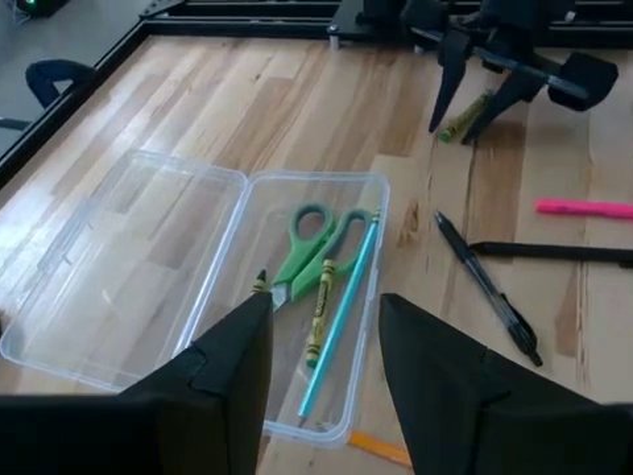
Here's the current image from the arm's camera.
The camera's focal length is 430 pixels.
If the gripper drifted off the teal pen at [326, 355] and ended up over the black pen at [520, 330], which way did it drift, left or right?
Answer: right
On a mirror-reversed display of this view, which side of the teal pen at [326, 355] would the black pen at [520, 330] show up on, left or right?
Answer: left
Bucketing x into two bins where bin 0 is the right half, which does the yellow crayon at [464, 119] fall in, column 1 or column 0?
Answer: column 0
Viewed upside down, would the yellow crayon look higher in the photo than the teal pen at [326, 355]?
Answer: no
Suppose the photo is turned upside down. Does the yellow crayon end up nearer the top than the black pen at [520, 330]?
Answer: no
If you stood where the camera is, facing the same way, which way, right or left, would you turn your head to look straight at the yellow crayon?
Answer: right
